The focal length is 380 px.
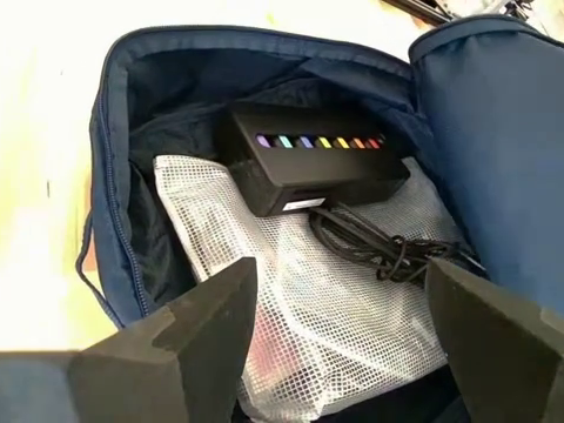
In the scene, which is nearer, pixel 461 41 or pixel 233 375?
pixel 233 375

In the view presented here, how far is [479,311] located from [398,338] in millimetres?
221

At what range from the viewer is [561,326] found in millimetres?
63

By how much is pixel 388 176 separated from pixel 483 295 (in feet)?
0.954

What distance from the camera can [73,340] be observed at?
237 mm

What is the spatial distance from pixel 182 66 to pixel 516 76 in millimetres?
263

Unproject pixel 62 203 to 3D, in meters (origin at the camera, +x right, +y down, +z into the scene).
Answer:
(-0.146, -0.005, 0.266)

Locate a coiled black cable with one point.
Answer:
[388, 249]

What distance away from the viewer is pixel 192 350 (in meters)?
0.061

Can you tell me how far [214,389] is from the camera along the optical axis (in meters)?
0.072

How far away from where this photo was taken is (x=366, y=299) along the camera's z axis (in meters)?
0.302

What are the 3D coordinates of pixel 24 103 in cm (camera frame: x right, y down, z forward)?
(-18.1, -7.6, 28.1)

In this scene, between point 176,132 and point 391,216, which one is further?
point 391,216

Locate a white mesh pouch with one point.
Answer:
[329, 299]

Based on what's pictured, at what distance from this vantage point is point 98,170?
0.662ft

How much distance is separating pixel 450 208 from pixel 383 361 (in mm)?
239

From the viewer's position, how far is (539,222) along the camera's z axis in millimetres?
276

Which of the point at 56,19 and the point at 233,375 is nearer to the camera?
the point at 233,375

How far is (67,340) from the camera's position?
236mm
